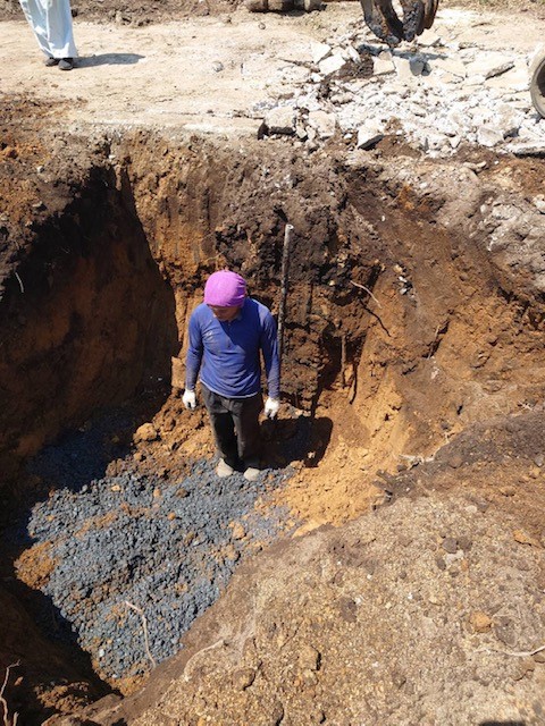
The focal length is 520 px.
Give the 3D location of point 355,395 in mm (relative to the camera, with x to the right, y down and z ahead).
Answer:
(874, 339, 5410)

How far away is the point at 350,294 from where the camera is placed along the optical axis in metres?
4.94

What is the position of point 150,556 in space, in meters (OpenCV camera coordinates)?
(-1.02, 1.62, 4.32)

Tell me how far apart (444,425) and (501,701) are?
2162 millimetres

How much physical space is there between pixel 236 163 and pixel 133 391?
2573 mm

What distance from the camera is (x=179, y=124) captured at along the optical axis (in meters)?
5.21

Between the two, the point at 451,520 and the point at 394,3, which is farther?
the point at 394,3

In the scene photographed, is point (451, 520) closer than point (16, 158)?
Yes

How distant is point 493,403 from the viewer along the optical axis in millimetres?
4230

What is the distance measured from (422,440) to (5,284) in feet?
12.3

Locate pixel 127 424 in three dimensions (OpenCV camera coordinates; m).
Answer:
(-1.49, 0.64, 5.33)

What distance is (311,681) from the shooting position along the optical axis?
9.29 ft

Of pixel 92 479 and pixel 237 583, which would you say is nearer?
pixel 237 583

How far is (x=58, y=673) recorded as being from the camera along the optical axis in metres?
3.31

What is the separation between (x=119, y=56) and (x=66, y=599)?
6740 mm

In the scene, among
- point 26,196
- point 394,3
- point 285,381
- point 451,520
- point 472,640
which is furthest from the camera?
point 394,3

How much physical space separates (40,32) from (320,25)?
12.4 ft

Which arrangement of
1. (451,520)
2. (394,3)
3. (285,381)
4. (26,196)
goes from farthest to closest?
1. (394,3)
2. (285,381)
3. (26,196)
4. (451,520)

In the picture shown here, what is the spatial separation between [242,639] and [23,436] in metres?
2.77

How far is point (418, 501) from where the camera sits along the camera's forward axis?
11.9ft

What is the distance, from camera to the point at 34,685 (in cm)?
302

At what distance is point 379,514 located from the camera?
3.63 meters

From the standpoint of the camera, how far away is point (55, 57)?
657 centimetres
